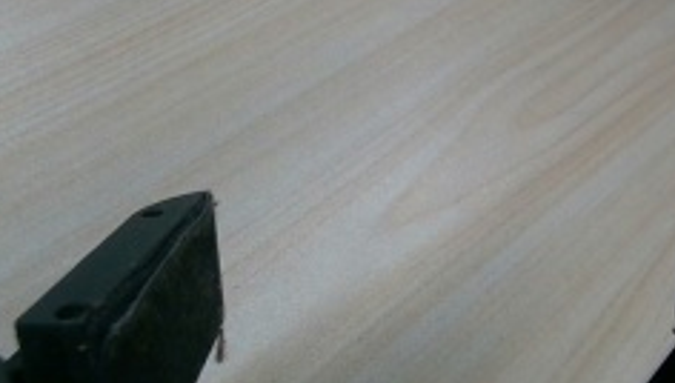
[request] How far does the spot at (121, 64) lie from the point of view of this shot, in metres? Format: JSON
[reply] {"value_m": 0.165}
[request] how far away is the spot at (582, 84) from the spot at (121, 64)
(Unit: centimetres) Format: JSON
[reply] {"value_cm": 13.0}
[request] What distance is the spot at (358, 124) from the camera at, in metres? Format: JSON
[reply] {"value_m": 0.163}
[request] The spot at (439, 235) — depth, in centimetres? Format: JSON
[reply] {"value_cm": 14.9}
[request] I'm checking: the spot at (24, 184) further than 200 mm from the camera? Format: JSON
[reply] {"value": false}
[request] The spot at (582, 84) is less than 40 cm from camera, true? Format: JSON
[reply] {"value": true}
